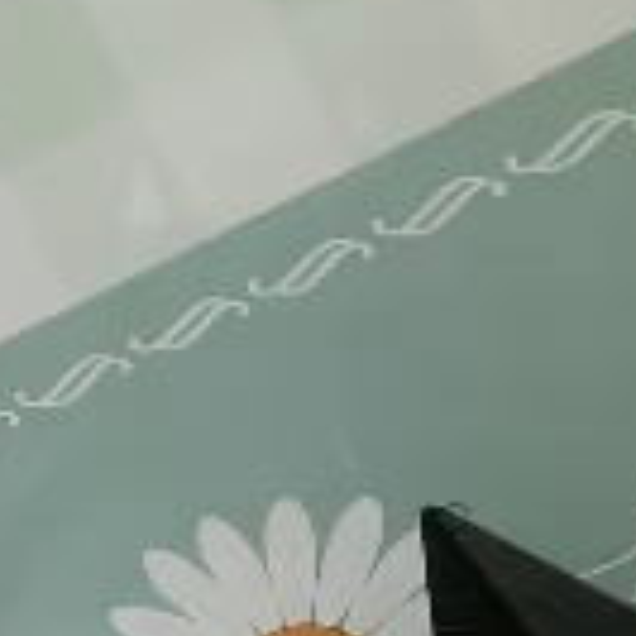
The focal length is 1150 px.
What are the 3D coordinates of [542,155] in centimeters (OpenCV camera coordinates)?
(5.4, -3.9, 28.4)

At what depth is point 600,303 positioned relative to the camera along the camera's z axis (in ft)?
0.972

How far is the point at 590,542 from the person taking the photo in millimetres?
318

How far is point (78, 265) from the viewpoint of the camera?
292mm

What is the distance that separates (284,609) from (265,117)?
5.48 inches

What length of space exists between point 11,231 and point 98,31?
0.181 ft

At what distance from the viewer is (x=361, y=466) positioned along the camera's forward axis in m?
0.310

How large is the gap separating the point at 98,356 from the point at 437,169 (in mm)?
99

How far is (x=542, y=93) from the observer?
280 millimetres

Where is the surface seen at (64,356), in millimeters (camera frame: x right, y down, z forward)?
(-67, 10, 300)

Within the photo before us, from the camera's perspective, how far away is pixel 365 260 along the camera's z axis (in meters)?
0.292

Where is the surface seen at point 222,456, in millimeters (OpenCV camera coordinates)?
(-26, 38, 309)

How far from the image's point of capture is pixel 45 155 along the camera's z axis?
11.11 inches

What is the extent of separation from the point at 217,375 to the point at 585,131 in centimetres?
10.9

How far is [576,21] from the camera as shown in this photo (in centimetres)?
27.4

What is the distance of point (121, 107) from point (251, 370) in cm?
7.5

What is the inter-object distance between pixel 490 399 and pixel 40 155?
131 millimetres

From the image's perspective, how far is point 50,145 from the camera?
281 mm
